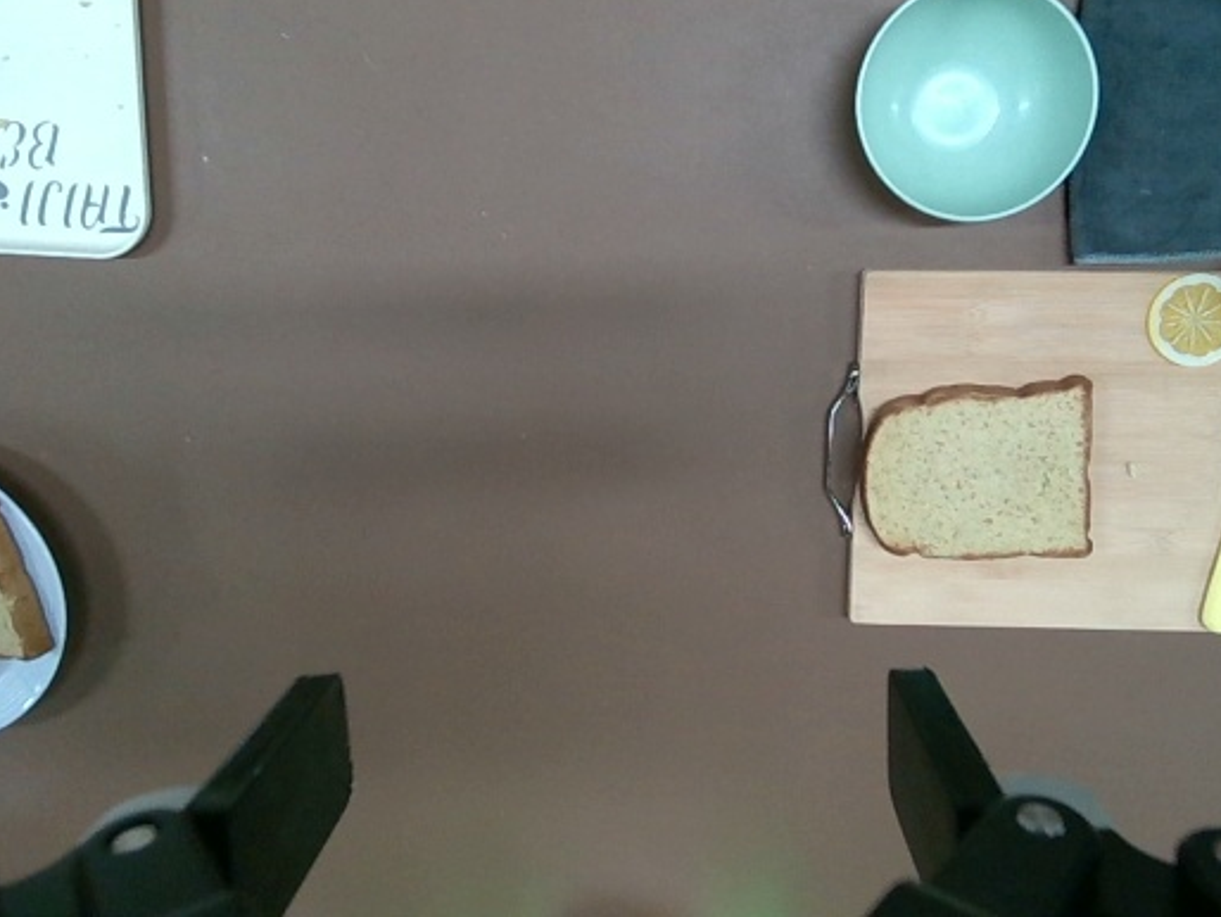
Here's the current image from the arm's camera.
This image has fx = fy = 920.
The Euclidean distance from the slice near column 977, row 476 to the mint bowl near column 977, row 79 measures 9.5 inches.
